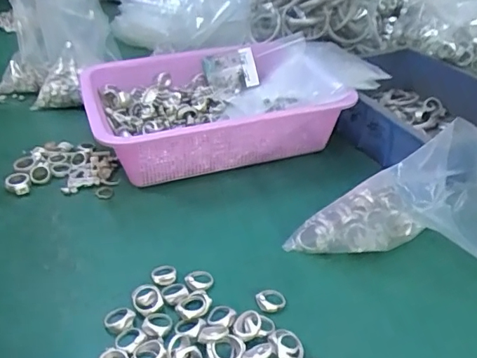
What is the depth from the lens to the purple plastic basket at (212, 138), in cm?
62.3
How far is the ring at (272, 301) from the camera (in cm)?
41.2
